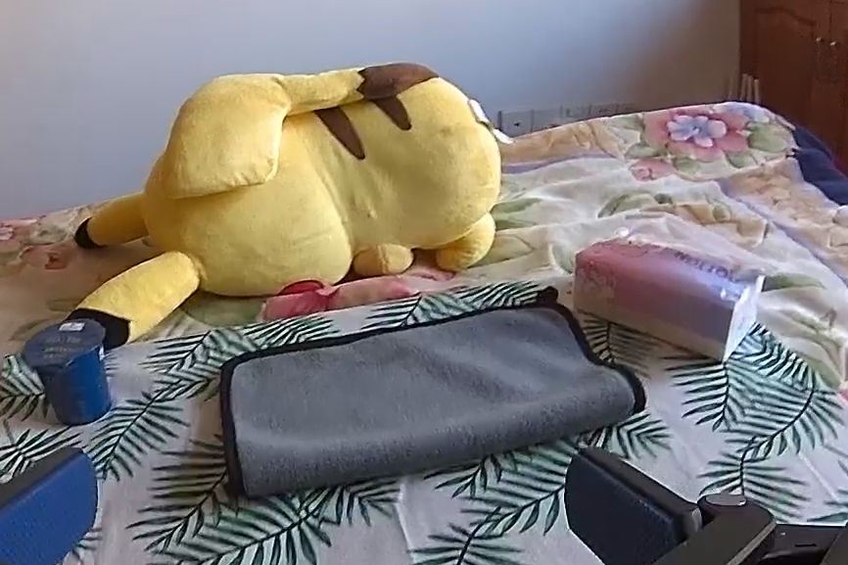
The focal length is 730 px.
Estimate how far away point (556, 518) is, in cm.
40.4
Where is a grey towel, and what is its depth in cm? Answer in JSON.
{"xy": [456, 392], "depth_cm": 51.3}
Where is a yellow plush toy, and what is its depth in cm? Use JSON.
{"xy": [282, 179], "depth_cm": 69.8}
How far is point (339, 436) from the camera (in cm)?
47.5
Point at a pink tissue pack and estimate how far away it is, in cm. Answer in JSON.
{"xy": [684, 299], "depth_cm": 52.7}
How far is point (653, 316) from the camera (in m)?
0.555
